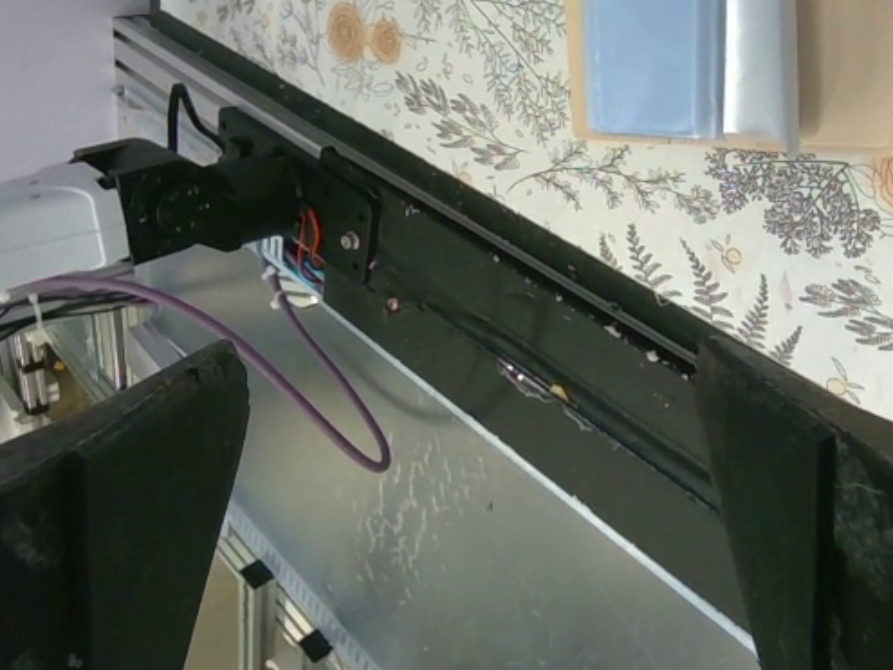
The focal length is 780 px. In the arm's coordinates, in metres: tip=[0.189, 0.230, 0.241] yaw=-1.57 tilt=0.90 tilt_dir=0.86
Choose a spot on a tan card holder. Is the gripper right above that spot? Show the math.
Tan card holder: pixel (874, 6)
Spot straight below the gripper: (882, 159)
Offset right in the image ≈ -0.012 m
Offset up in the image ≈ 0.057 m
Image right, in the arm's axes = (cos(yaw), sin(yaw)) = (cos(-1.57), sin(-1.57)) = (0.001, -1.000)
Image up, in the arm's axes = (-sin(yaw), cos(yaw)) = (1.000, 0.001)
Move = offset right * image right + offset up * image up = -0.012 * (0.001, -1.000) + 0.057 * (1.000, 0.001) = (0.057, 0.012) m
New position = tip + move = (0.189, 0.230) + (0.057, 0.012) = (0.246, 0.242) m
Distance to move = sqrt(0.057^2 + 0.012^2) = 0.058 m
Lined up (within 0.02 m)? 0.058 >= 0.02, so no
